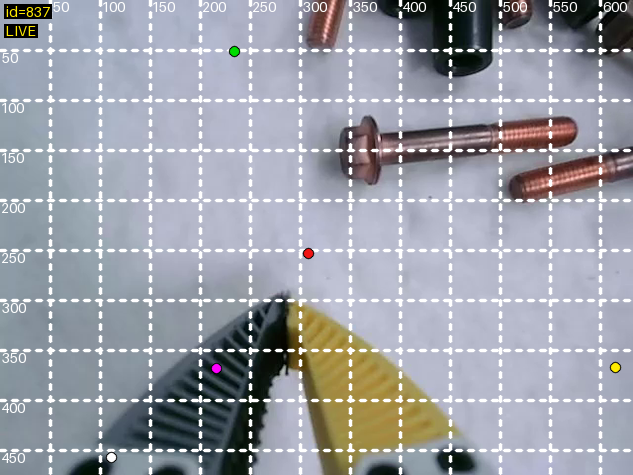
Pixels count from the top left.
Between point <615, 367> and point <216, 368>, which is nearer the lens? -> point <216, 368>
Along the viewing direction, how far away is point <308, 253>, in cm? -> 14.2
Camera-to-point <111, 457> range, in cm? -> 7.0
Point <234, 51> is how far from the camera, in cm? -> 14.8
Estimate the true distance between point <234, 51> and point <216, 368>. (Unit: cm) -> 10.4
